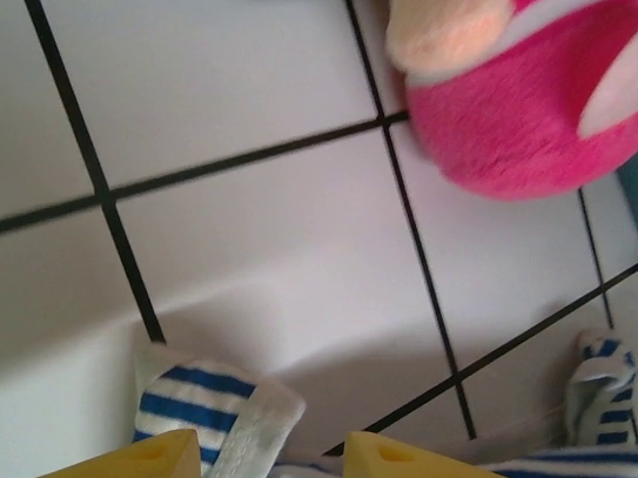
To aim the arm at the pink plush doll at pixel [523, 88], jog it 6.3 centimetres right and 6.5 centimetres up.
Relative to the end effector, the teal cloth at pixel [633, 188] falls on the right.
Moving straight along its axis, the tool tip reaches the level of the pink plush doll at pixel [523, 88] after 5.7 centimetres.
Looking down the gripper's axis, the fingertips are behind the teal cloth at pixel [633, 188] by 15.1 centimetres.
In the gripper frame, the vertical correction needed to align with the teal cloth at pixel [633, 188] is 1.5 centimetres up.
